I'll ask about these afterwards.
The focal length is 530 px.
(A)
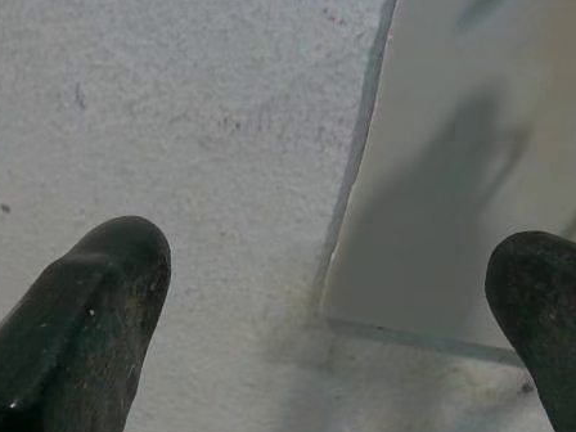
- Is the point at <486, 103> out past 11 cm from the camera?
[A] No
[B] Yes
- B
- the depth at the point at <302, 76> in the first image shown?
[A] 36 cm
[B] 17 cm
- B
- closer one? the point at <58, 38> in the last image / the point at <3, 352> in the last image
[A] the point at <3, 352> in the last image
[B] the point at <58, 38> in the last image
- A
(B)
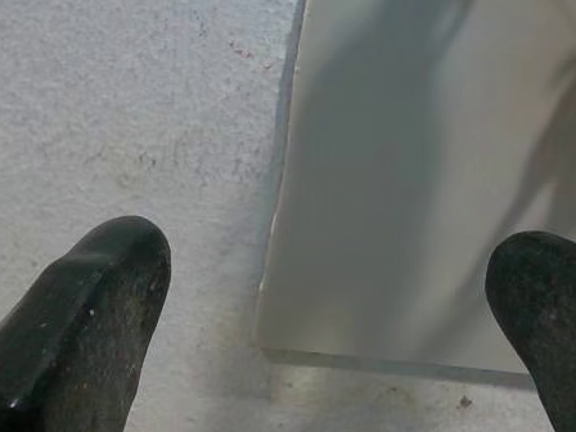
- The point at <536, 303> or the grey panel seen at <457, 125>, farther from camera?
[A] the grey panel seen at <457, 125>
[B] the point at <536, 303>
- A
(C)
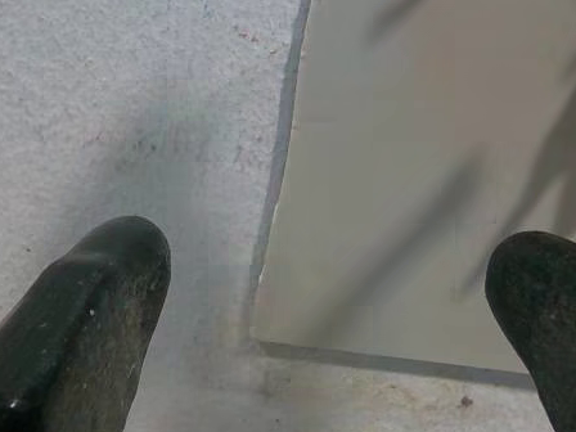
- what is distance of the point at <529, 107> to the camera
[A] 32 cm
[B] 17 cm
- B
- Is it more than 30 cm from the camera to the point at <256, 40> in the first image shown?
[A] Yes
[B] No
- B
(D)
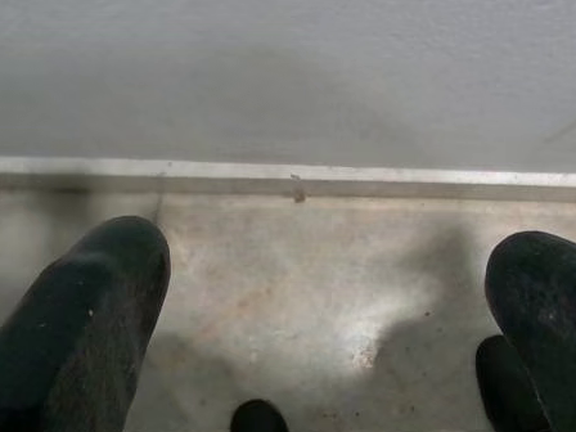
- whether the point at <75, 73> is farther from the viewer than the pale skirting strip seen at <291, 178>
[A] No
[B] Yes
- A
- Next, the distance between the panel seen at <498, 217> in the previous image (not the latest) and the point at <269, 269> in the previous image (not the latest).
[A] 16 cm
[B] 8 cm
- B
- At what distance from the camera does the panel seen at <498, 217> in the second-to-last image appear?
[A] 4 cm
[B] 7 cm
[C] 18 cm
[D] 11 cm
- C
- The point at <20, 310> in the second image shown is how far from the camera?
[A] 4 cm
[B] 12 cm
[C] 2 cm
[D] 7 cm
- D
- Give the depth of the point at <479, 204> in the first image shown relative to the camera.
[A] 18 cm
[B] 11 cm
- A
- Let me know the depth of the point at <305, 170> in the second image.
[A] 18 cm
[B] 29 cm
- A
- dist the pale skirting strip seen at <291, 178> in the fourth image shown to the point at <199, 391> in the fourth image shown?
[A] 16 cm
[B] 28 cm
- B
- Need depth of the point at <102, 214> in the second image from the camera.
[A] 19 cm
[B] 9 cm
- A
